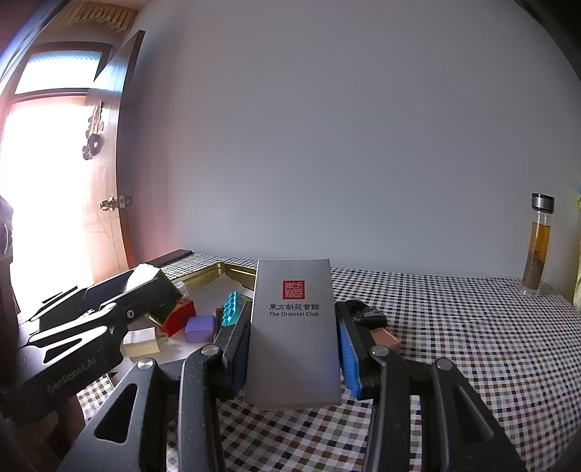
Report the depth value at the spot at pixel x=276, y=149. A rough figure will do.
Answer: around 507 mm
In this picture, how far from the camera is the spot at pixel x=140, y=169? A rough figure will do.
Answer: around 758 mm
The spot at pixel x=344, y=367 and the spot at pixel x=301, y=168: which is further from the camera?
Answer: the spot at pixel x=301, y=168
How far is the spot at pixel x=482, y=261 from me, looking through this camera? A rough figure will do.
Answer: around 366 mm
